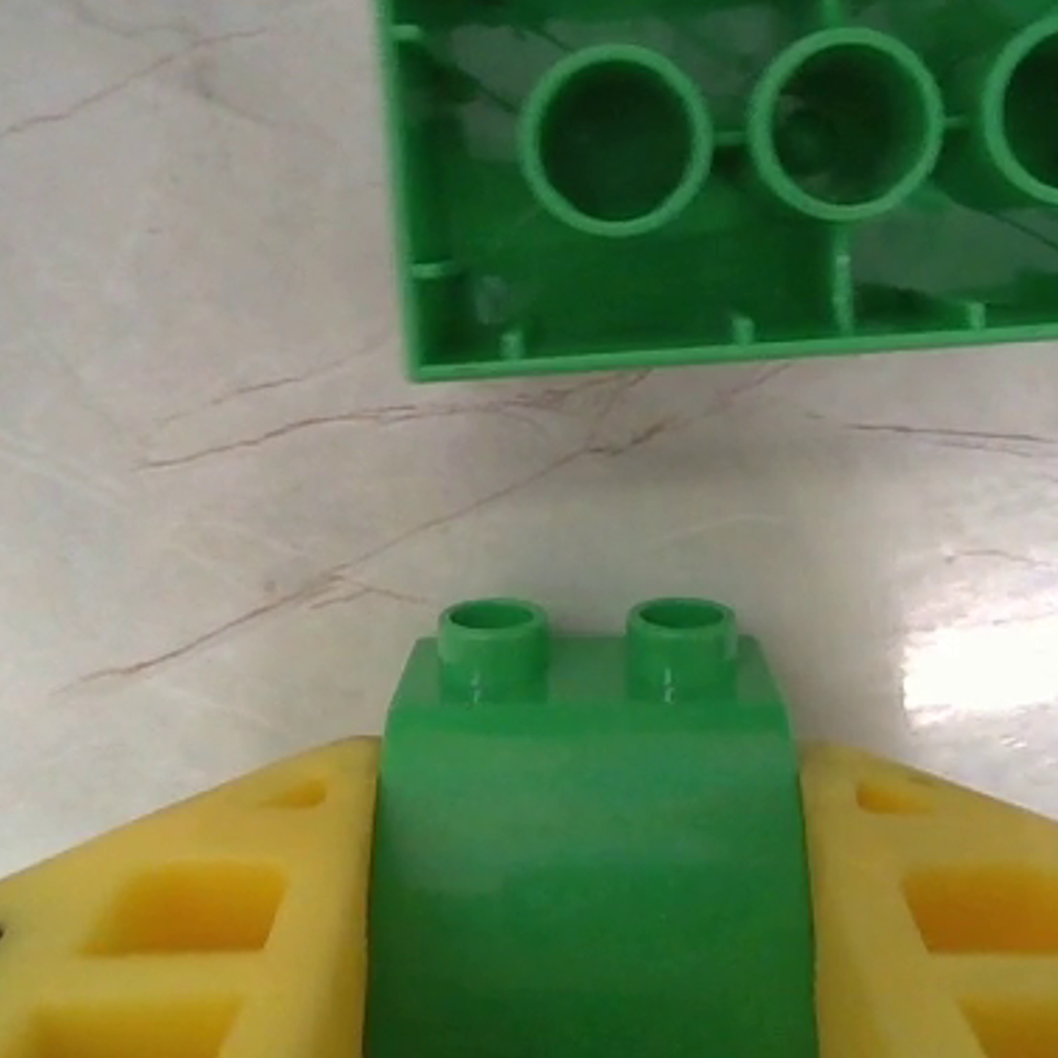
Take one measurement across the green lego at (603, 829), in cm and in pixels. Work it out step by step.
True size ≈ 2.9 cm
Edges: (377, 829), (801, 829)
Size in the image = 801 - 377 = 424 px
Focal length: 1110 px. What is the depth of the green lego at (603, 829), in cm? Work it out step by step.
Distance = focal length × true size / size in the image = 1110 × 2.9 / 424 = 7.6 cm
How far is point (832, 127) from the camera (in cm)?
9.4
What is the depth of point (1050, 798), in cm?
10.5
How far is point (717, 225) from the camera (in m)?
0.10
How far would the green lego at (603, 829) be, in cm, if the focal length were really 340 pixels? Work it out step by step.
Distance = focal length × true size / size in the image = 340 × 2.9 / 424 = 2.3 cm
